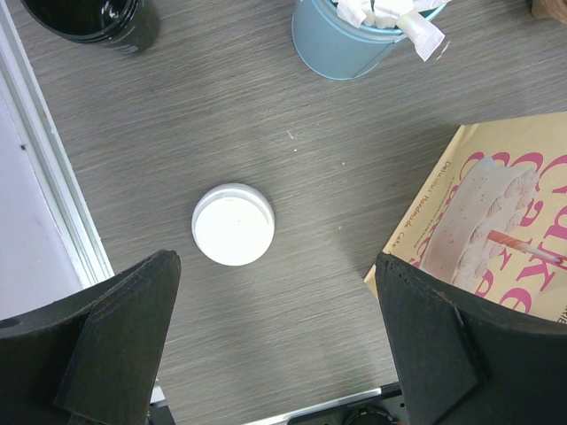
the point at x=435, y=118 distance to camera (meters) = 0.38
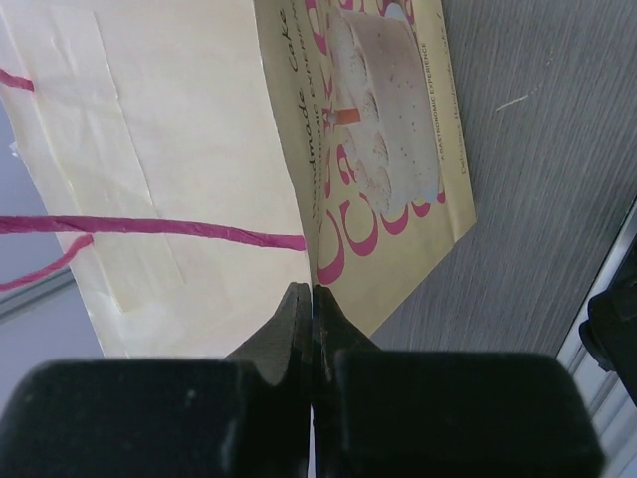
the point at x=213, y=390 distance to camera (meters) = 0.03
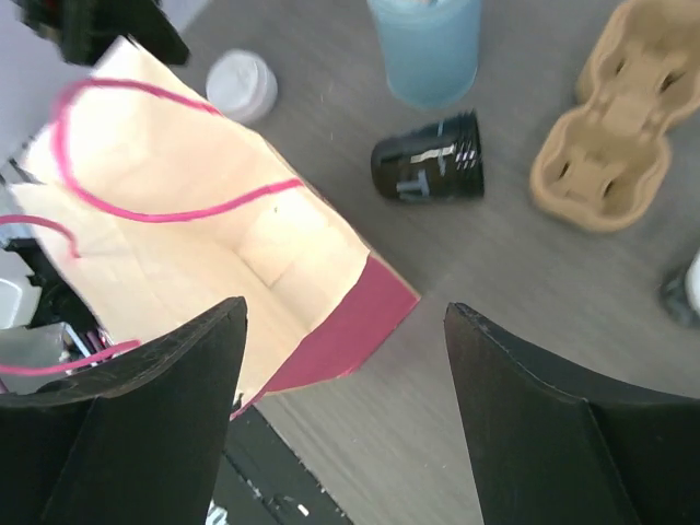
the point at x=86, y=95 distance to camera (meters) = 0.27
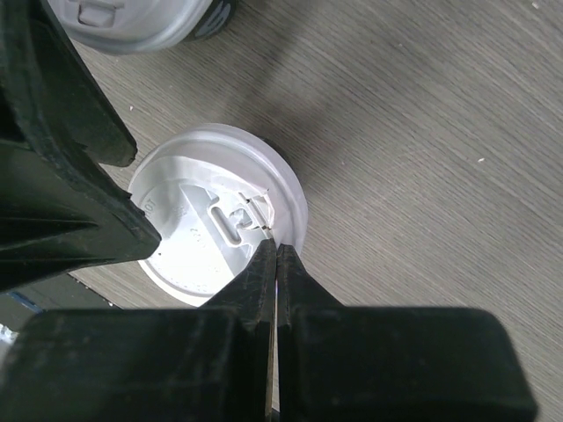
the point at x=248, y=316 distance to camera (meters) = 0.07
